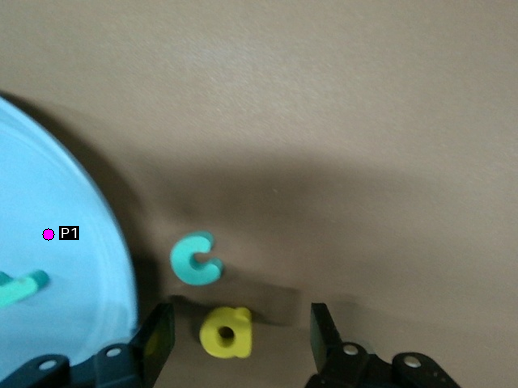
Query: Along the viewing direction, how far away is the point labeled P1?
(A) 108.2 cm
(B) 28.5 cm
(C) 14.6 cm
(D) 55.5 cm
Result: (C)
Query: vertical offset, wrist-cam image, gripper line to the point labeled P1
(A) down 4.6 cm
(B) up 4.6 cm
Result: (B)
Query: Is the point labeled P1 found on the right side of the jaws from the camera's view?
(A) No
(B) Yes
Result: (A)
